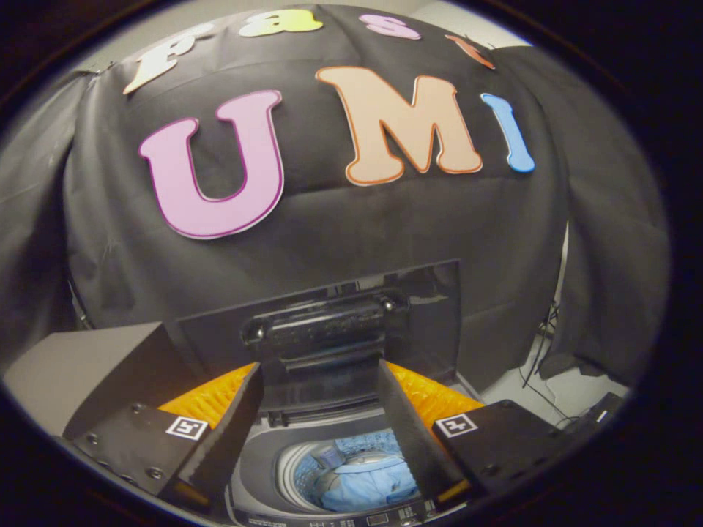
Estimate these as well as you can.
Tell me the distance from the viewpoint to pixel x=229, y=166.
0.333 meters.
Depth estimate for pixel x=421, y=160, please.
0.393 meters.
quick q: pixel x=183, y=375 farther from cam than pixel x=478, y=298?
No.
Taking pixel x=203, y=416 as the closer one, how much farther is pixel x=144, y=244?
0.283 meters.
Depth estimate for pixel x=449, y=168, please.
0.412 meters.
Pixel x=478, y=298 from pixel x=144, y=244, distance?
0.755 meters.
